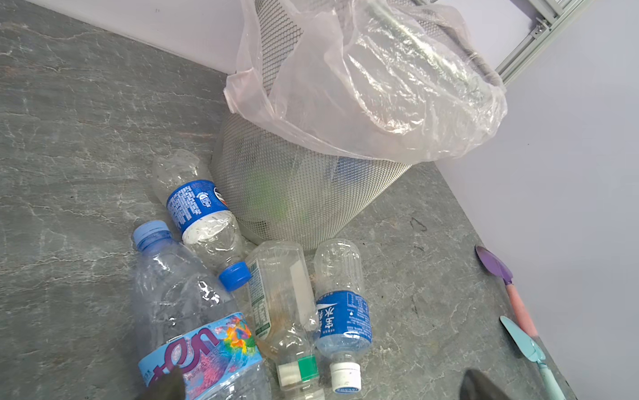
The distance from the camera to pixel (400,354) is 0.41 m.
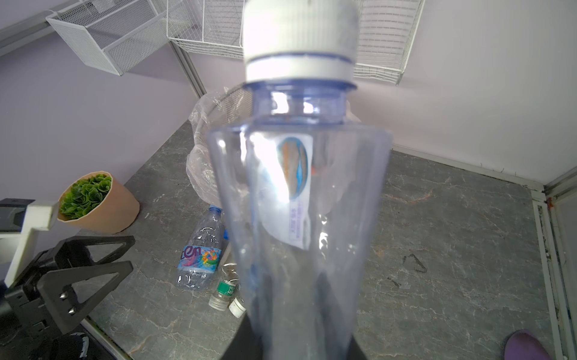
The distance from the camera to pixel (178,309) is 0.46 m.
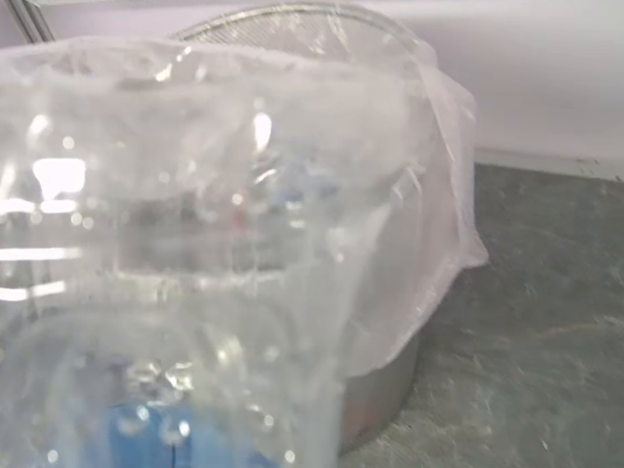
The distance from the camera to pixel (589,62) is 0.61 m.
